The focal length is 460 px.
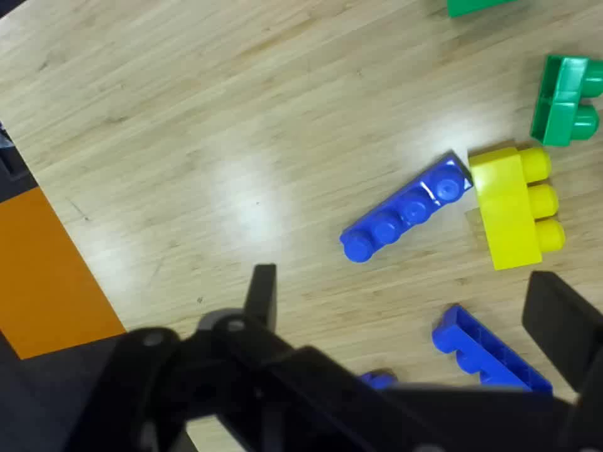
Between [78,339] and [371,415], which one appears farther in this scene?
[78,339]

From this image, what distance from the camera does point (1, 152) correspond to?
61.86 inches

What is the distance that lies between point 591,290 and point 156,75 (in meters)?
0.449

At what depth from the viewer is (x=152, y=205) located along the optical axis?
503 millimetres

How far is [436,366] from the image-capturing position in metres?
0.487

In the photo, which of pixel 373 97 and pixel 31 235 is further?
pixel 31 235

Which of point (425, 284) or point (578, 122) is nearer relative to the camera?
point (578, 122)

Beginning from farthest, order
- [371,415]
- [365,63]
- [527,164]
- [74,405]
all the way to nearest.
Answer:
[74,405] > [365,63] > [527,164] > [371,415]

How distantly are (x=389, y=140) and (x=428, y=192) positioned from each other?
0.058m

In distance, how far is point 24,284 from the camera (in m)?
1.696

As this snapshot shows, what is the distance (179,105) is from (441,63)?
0.796ft

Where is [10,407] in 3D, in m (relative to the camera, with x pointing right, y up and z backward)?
(-1.282, -0.801, -2.093)

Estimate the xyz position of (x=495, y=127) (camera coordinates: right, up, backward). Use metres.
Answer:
(0.162, 0.082, -0.378)

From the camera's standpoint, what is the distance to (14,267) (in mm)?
1675

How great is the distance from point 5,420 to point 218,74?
7.757 ft

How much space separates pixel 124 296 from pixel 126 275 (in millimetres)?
31

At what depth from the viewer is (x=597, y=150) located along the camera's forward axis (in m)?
0.363

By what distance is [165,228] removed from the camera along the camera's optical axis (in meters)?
0.511

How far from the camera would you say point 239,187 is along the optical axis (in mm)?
465

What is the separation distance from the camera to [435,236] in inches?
16.87

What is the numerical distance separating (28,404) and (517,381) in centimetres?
222.5

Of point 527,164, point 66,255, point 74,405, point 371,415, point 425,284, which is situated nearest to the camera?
point 371,415

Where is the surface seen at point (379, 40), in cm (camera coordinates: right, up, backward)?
(6.4, 15.2, -37.6)
